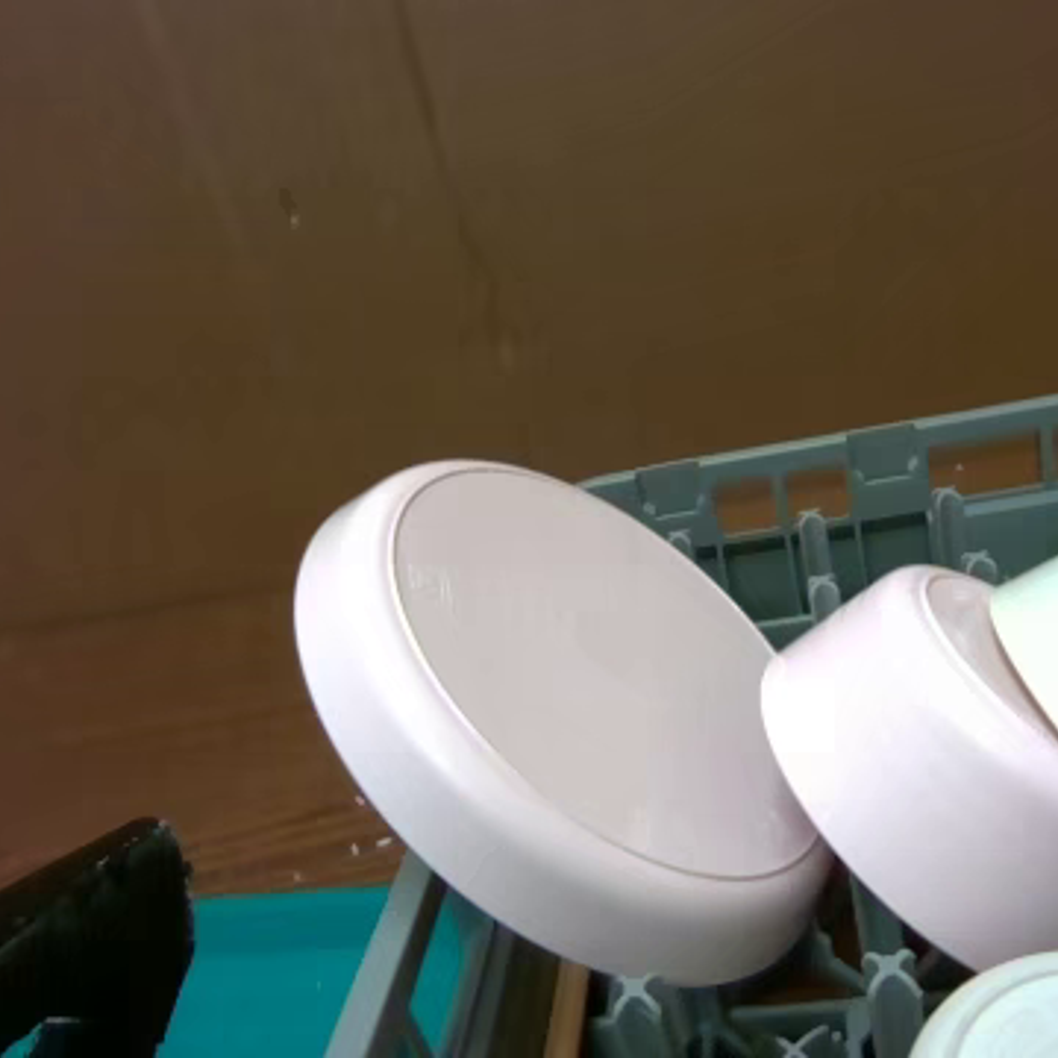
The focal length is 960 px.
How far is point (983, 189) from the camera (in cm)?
54.8
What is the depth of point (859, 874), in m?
0.218
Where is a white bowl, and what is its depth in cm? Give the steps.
Pixel: (533, 659)
Edge pixels: (350, 503), (788, 941)
Span in the image = √((788 − 350)² + (941 − 503)²) = 619 px
True span ≈ 16.6 cm
Depth = focal length × true span / span in the image = 960 × 16.6 / 619 = 25.7 cm
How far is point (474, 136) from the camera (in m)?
0.552
